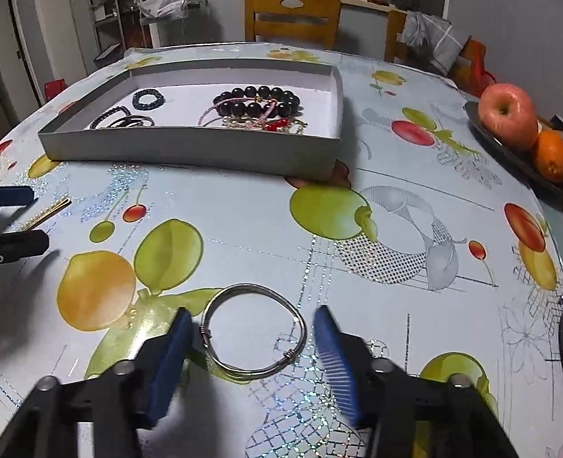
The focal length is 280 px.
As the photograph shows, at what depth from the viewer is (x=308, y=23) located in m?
0.958

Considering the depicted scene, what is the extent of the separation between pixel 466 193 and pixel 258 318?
207 mm

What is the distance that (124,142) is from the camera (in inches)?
7.41

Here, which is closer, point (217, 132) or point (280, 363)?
point (280, 363)

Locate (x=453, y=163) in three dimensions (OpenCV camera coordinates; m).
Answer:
(0.175, -0.067, 0.235)

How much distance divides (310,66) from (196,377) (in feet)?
1.092

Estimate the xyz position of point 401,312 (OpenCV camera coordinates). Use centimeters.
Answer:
(6.4, 4.2, 13.1)

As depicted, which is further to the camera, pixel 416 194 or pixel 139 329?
pixel 416 194

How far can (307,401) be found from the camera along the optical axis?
101 millimetres

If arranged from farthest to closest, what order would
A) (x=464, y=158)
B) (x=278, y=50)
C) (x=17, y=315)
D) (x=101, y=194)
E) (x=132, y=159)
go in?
(x=278, y=50) → (x=464, y=158) → (x=132, y=159) → (x=101, y=194) → (x=17, y=315)

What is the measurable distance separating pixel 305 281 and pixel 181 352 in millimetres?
72

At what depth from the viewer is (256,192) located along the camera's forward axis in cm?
18.5

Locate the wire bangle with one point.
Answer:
[252, 288]

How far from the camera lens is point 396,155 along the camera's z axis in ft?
0.758

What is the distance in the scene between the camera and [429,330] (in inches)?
4.89

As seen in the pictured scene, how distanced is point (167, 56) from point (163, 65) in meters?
0.237

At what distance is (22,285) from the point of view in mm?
121

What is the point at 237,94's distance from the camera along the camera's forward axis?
278 millimetres

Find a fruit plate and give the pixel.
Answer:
(494, 143)
